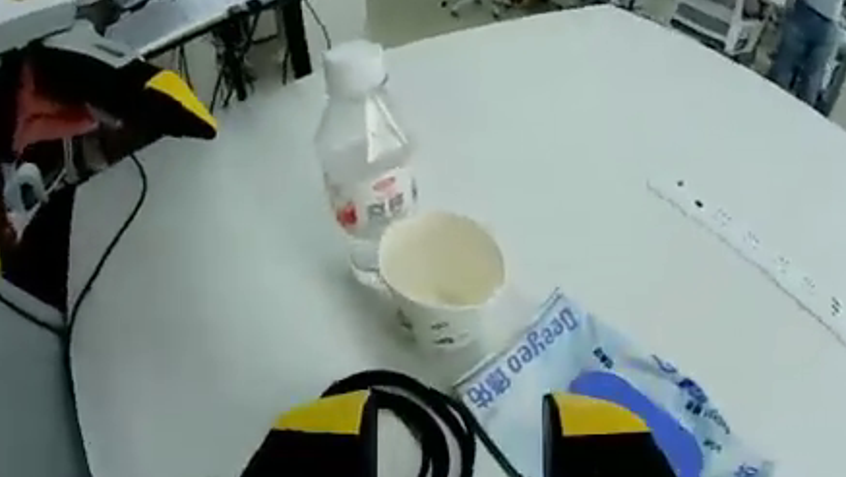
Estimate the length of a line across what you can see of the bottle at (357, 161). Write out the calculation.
Real span ~ 5.4 cm
Endpoints: (322, 169), (411, 150)
Span in the image = sqrt((411 - 322)**2 + (169 - 150)**2) = 91 px
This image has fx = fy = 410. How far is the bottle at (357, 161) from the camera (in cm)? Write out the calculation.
Depth = focal length * real span / span in the image = 410 * 5.4 / 91 = 24.3 cm
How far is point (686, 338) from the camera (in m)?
0.270
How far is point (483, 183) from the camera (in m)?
0.398
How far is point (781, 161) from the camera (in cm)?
44.8
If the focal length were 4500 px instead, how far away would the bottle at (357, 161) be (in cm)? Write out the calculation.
Depth = focal length * real span / span in the image = 4500 * 5.4 / 91 = 267.0 cm
